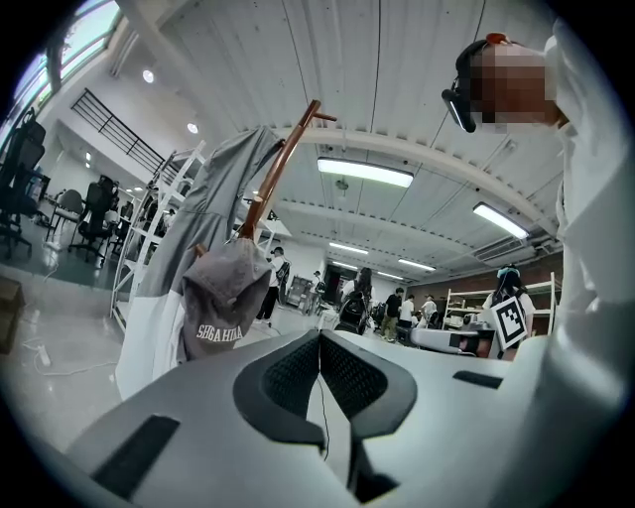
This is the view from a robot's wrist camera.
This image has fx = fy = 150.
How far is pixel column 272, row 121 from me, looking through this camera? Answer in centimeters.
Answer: 157.8 centimeters
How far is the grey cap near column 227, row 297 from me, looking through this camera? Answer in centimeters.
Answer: 20.9 centimeters
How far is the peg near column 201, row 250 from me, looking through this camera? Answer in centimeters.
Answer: 27.0 centimeters
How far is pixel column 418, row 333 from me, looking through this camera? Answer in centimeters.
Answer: 19.3 centimeters
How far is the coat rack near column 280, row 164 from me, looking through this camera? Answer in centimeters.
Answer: 35.3 centimeters
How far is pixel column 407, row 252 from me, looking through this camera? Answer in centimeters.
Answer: 412.7 centimeters
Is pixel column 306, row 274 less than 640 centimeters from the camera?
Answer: Yes
